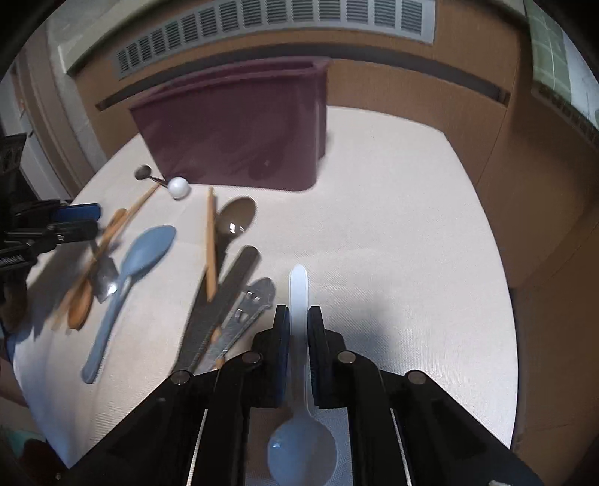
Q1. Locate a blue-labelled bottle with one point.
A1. I don't see a blue-labelled bottle.

Q2. Say the depth of the white plastic spoon. Measure in centimetres. No need to be exact.
A2. 13 cm

Q3. What's the length of the vector from the spot at pixel (234,282) to the spot at pixel (391,141)? Measure in centimetres. No need to be exact.
A3. 25 cm

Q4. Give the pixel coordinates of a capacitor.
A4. I can't find the capacitor in this picture.

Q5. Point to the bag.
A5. The camera can't see the bag from here.

Q6. Judging from the image, how far is the spot at pixel (495,264) from the spot at pixel (389,385)? Measure in centimetres. No need to be exact.
A6. 15 cm

